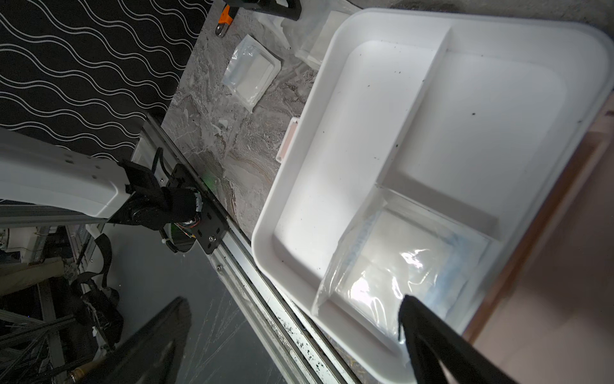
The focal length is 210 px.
How much more must the gripper move forward for its fingers to be level with the white tray at (493,90), in centimeters? Answer: 9.1 cm
lateral offset of the white tray at (493,90) from the gripper fingers, in centimeters? Answer: right 12.7 cm
How much up or down, in end-effector terms, separates the jaws' aim from the white tray at (493,90), in centimeters? Answer: up 7.9 cm
